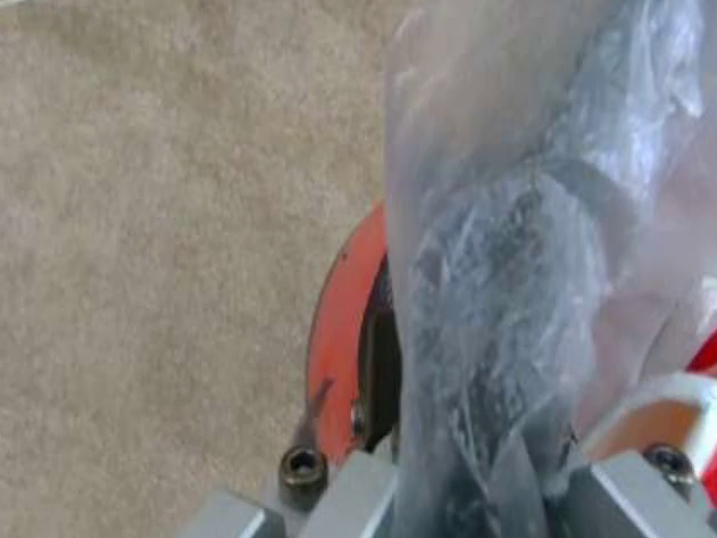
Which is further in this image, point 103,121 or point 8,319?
point 103,121

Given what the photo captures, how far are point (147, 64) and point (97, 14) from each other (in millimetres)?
58

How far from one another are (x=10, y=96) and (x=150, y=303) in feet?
0.59

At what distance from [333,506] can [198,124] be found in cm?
48.6

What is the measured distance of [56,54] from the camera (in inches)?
20.09

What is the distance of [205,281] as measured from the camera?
48.0 centimetres

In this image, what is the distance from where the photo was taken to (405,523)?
8.8cm

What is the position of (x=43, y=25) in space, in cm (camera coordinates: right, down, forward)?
(-28.0, -16.2, 51.7)

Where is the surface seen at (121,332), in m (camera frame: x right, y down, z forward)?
(-0.186, 0.038, 0.445)

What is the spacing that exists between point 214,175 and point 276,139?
0.227ft

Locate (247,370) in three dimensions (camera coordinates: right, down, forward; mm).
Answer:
(-92, 63, 465)

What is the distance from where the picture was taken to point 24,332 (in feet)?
1.39

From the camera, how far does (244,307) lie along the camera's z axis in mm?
483

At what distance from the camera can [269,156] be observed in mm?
542

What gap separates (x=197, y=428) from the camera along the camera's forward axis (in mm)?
438

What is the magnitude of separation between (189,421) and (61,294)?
0.402ft

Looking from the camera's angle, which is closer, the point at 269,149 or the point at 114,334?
the point at 114,334

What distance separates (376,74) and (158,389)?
344 millimetres

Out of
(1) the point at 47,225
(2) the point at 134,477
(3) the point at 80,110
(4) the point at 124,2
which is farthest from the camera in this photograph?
(4) the point at 124,2

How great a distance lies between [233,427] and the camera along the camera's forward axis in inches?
17.57

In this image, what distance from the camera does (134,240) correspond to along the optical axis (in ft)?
1.55

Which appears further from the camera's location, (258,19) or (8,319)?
(258,19)

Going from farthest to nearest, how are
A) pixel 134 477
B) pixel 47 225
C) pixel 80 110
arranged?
pixel 80 110 > pixel 47 225 > pixel 134 477
